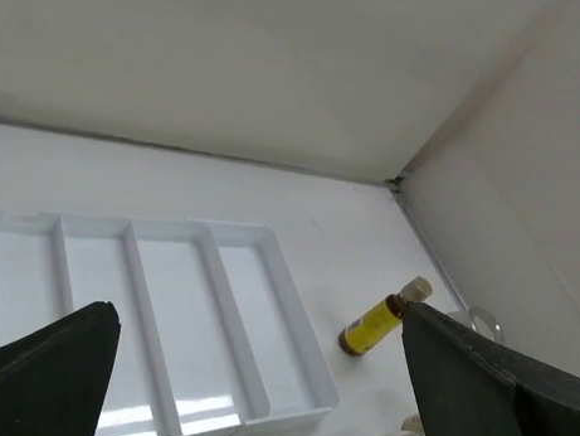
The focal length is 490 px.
The camera depth at the spot at column 48, row 422 is 3.9 inches.
In the comparison between the spot at column 73, row 305 and the spot at column 410, row 325, the closer to the camera is the spot at column 410, row 325.
Compared with the spot at column 215, row 373, the spot at column 331, row 290 is farther from the lens by 8.0 inches.
The depth of the white tray located at column 172, row 314 is 22.0 inches.
The distance from the camera to the spot at column 281, row 422 is 20.2 inches.
